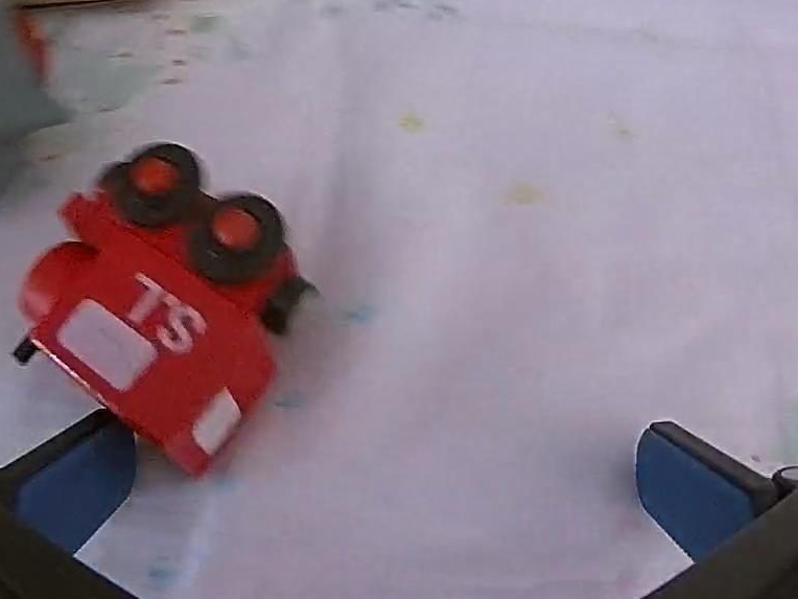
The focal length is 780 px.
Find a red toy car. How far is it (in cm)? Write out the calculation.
Pixel: (168, 286)
Edges: (97, 399), (232, 195)
Size in pixels = √((232 − 97)² + (399 − 195)²) = 245 px
Actual size ≈ 4.4 cm
Depth = focal length × actual size ÷ size in pixels = 780 × 4.4 ÷ 245 = 14.0 cm
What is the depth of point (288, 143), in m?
0.19
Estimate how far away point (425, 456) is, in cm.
15.0
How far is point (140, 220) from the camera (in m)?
0.14
